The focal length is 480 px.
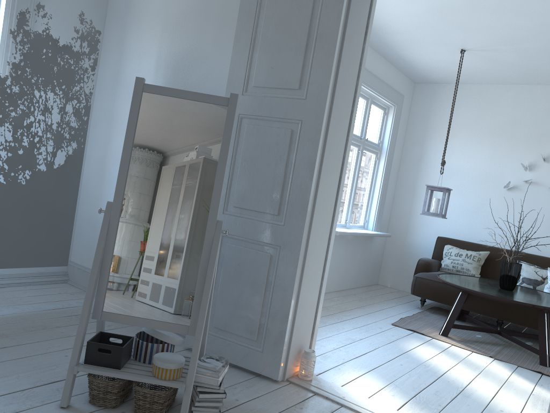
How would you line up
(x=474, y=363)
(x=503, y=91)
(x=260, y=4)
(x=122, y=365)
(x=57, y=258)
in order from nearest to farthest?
(x=122, y=365) → (x=260, y=4) → (x=57, y=258) → (x=474, y=363) → (x=503, y=91)

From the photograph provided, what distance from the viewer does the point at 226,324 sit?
2851 mm

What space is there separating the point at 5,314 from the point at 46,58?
1.68 m

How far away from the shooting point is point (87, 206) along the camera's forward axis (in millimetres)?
3986

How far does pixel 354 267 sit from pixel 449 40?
2.78m

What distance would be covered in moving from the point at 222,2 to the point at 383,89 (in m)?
2.91

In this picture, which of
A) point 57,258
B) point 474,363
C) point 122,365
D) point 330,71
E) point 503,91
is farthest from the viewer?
point 503,91

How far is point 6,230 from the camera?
3.10m

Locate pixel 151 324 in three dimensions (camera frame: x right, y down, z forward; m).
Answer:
(-0.57, 0.50, 2.19)

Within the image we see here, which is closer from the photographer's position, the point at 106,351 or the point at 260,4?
the point at 106,351

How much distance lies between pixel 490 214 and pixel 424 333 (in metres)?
2.27

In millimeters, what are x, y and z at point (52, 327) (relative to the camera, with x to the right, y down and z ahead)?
(-1384, 700, 2967)

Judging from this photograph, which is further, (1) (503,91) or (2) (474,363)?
(1) (503,91)

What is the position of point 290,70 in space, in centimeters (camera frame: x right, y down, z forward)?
(9, -82, 270)

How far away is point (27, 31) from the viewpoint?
9.82 feet

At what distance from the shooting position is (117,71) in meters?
3.84

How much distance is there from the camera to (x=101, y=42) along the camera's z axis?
3.97 m

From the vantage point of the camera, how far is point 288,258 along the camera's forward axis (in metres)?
2.68

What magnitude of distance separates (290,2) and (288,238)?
1.34 meters

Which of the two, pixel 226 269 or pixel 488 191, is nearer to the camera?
pixel 226 269

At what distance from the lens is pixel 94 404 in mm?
2130

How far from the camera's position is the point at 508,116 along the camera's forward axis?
581cm

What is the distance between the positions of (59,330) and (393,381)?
6.97ft
